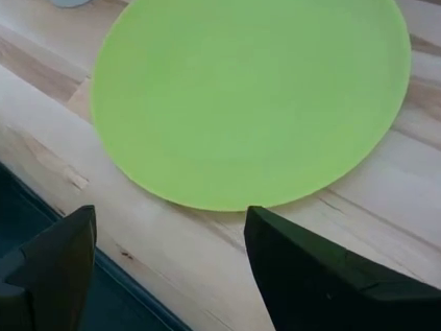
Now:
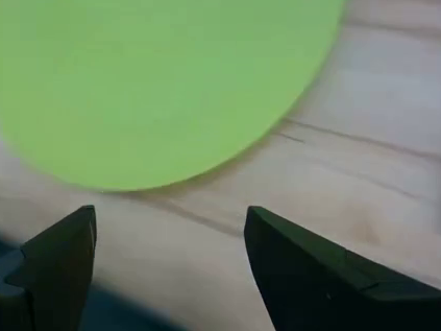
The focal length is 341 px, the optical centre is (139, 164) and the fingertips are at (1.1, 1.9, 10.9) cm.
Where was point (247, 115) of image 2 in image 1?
[299, 177]
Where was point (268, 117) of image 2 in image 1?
[316, 183]
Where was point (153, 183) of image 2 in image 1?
[205, 206]
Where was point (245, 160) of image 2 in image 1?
[288, 211]
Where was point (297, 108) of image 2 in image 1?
[341, 183]
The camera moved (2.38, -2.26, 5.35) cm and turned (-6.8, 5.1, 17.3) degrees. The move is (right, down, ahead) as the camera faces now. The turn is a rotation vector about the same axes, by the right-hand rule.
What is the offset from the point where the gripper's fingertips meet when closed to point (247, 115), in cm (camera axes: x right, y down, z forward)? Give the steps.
Same point in image 1: (299, 177)
Lens distortion: small
With the camera's turn undone = (299, 177) rotated by (6.8, -5.1, -17.3) degrees = (256, 95)
Shift in y = 95 − 115 = -20 px
Pixels from centre = 95 − 164 = -69 px
Depth = (focal length × move down − pixels from centre × move ahead) ÷ shift = (341 × (-2.26) − (-69) × 5.35) ÷ (-20) = (-770.66 − (-369.15)) ÷ (-20) = -401.51 ÷ (-20) = 20.1 cm
Right of the camera = (x − centre x) × depth ÷ focal length = (247 − 139) × 20.1 ÷ 341 = 6.4 cm
Down from the camera = (y − centre y) × depth ÷ focal length = (115 − 164) × 20.1 ÷ 341 = -2.9 cm
Offset = (right, down, depth) − fingertips = (6.4, -2.9, 20.1) − (1.1, 1.9, 10.9) = (5.3, -4.8, 9.2) cm
Would the fingertips close on that exact spot? no
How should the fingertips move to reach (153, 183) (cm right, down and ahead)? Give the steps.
Same point in image 1: (205, 206)
Lens distortion: small
With the camera's turn undone = (205, 206) rotated by (6.8, -5.1, -17.3) degrees = (177, 149)
Shift in y = 149 − 183 = -34 px
Pixels from centre = 149 − 164 = -15 px
Depth = (focal length × move down − pixels from centre × move ahead) ÷ shift = (341 × (-2.26) − (-15) × 5.35) ÷ (-34) = (-770.66 − (-80.25)) ÷ (-34) = -690.41 ÷ (-34) = 20.3 cm
Right of the camera = (x − centre x) × depth ÷ focal length = (153 − 139) × 20.3 ÷ 341 = 0.8 cm
Down from the camera = (y − centre y) × depth ÷ focal length = (183 − 164) × 20.3 ÷ 341 = 1.1 cm
Offset = (right, down, depth) − fingertips = (0.8, 1.1, 20.3) − (1.1, 1.9, 10.9) = (-0.3, -0.8, 9.4) cm
Would the fingertips close on that exact spot? no
